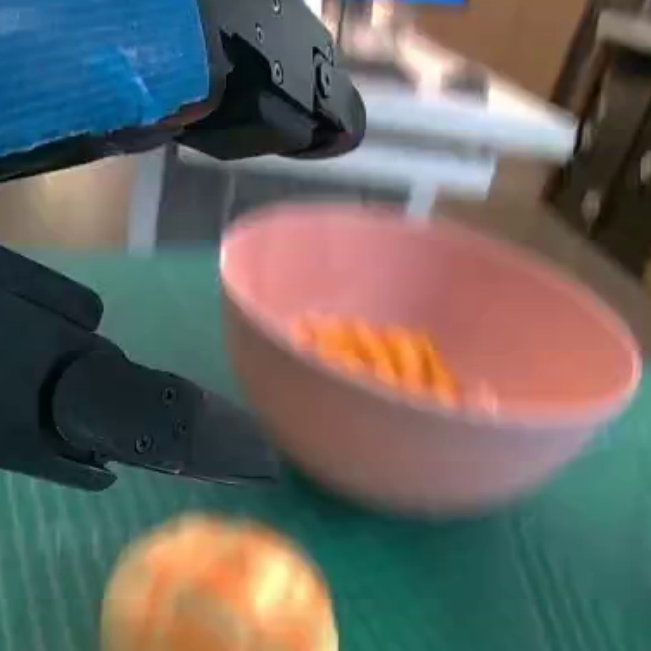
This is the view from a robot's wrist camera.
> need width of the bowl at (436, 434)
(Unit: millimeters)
About 159 mm.
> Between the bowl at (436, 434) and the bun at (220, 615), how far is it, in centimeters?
About 10.1 cm.
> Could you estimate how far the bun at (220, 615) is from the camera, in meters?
About 0.195 m.
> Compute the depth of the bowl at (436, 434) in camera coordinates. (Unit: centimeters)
About 24.5 cm.
